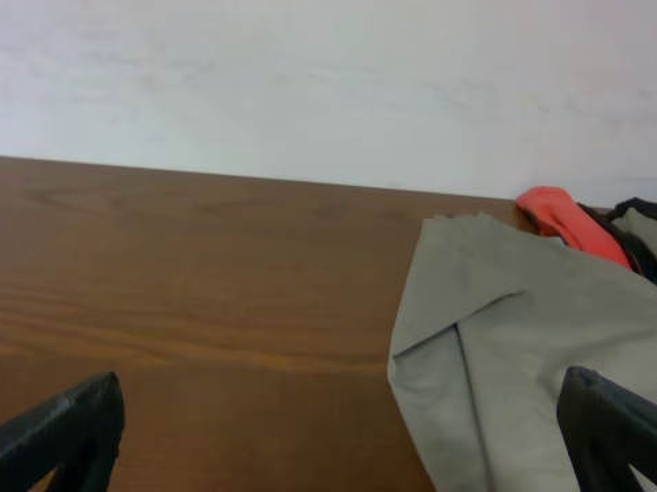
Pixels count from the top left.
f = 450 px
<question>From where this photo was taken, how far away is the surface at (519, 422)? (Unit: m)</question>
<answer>I'd estimate 0.269 meters.</answer>
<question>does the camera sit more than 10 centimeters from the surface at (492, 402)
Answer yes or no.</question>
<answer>Yes</answer>
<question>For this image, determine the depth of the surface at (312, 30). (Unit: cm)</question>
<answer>That's 51.7 centimeters.</answer>
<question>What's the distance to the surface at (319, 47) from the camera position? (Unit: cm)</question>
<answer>Around 52.7 centimeters.</answer>
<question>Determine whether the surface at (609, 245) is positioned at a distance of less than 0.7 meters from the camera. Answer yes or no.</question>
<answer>Yes</answer>
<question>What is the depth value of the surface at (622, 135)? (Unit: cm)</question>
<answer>Close to 57.1 centimeters.</answer>
